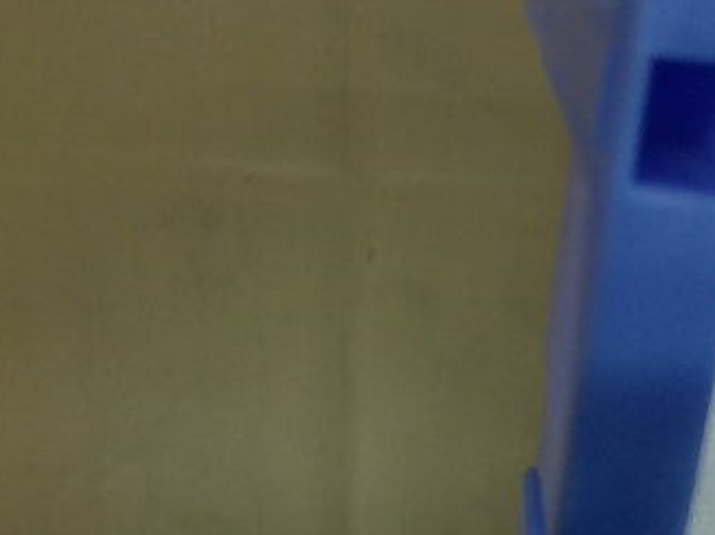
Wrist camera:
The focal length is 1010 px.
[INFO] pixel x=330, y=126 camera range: 316 mm.
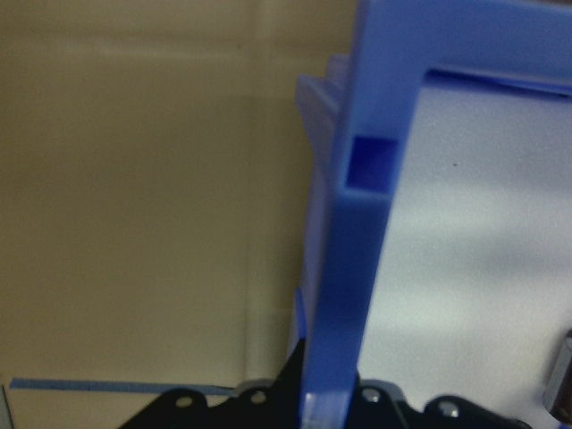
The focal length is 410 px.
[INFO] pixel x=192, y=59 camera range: 233 mm.
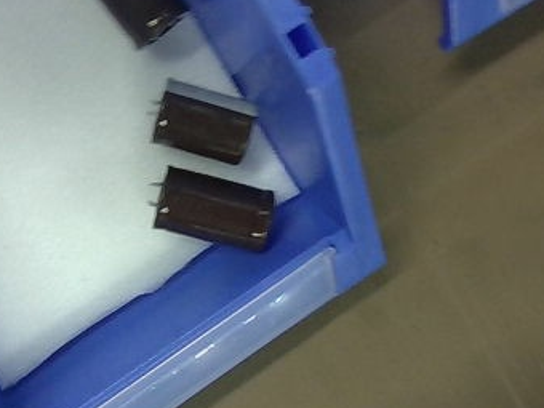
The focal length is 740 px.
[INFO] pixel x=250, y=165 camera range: 348 mm.
